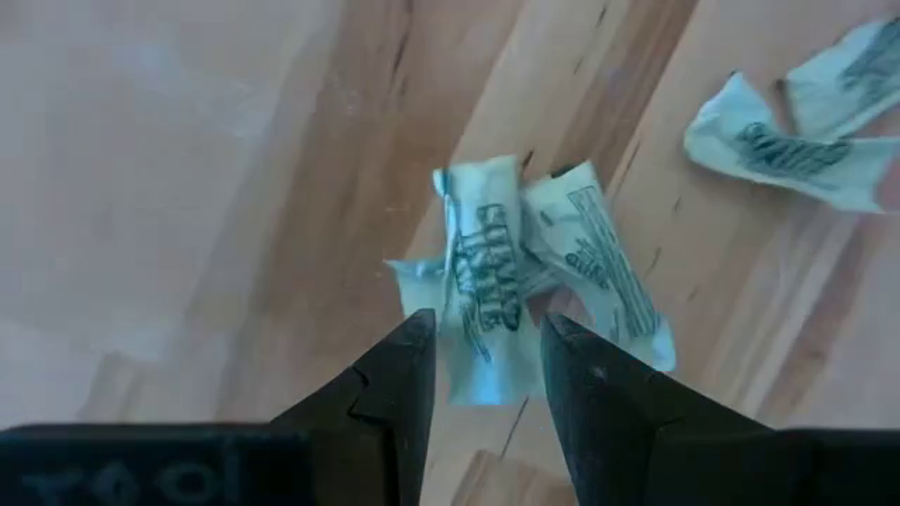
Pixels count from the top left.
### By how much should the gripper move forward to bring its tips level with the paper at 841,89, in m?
0.048 metres

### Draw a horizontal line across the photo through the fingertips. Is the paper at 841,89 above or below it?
above

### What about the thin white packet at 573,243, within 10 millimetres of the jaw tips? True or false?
false

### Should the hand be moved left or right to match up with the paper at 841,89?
right

